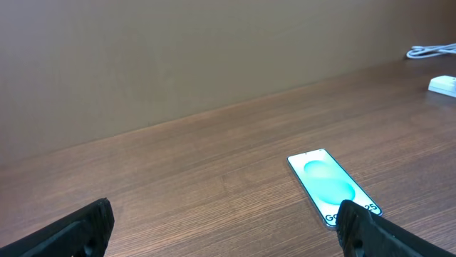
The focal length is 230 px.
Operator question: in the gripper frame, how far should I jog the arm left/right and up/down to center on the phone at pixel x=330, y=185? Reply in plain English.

To center the phone at pixel x=330, y=185 on the tool axis, the gripper moves 143 mm to the right and 142 mm down.

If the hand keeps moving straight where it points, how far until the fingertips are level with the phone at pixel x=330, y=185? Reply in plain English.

The along-axis distance from the fingertips to the phone at pixel x=330, y=185 works out to 185 mm.

